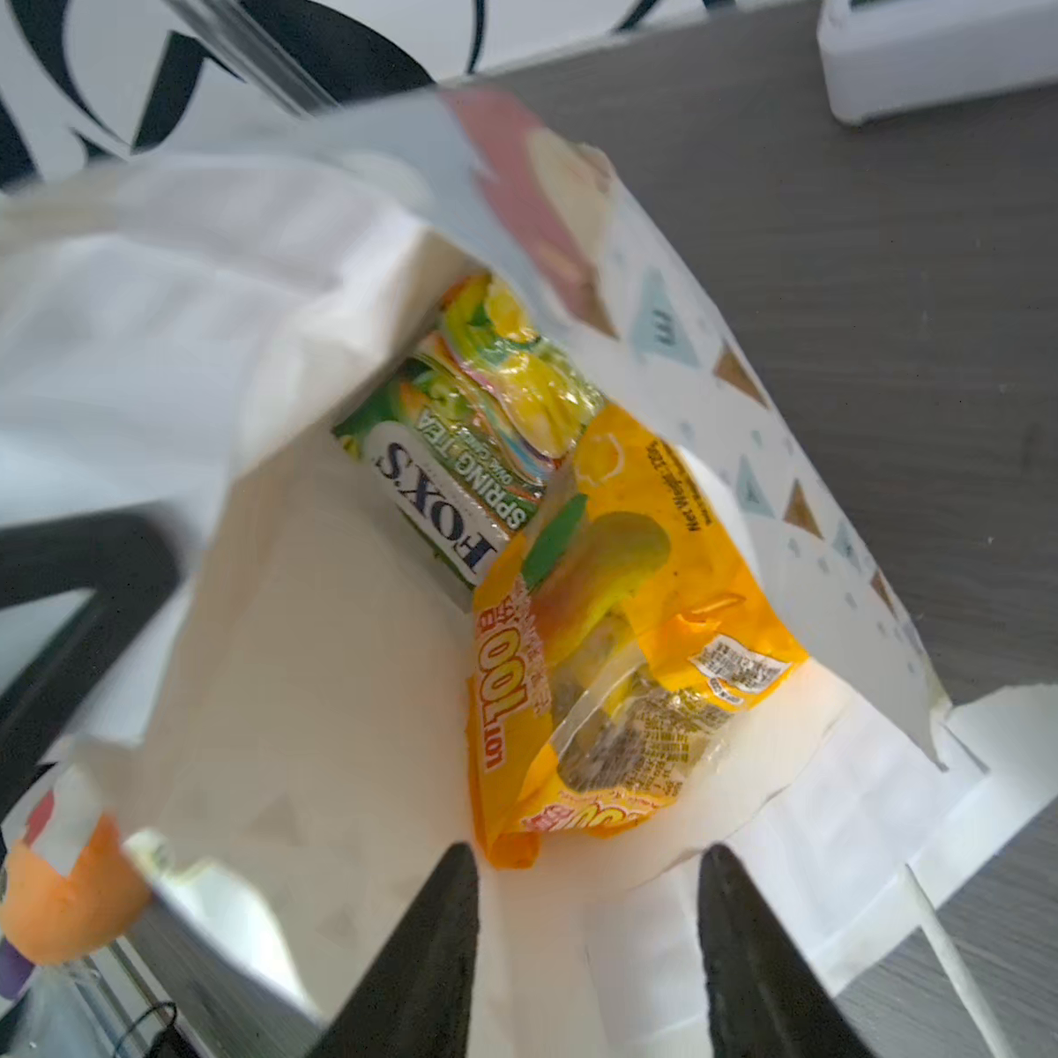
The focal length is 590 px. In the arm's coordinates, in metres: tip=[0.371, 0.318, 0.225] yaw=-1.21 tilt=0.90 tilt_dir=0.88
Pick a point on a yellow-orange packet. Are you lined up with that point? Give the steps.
Yellow-orange packet: pixel (604, 622)
Spot straight below the gripper: (782, 789)
Error right in the image ≈ -0.044 m
Error up in the image ≈ 0.050 m
Image right, in the arm's axes = (cos(yaw), sin(yaw)) = (cos(-1.21), sin(-1.21)) = (0.353, -0.936)
Image up, in the arm's axes = (-sin(yaw), cos(yaw)) = (0.936, 0.353)
Move = error right · image right + error up · image up = -0.044 · (0.353, -0.936) + 0.050 · (0.936, 0.353) = (0.031, 0.059) m
Target = tip + move = (0.371, 0.318) + (0.031, 0.059) = (0.402, 0.377) m
Distance to move = √(0.031² + 0.059²) = 0.067 m
Lined up (within 0.02 m)? 0.067 ≥ 0.02, so no
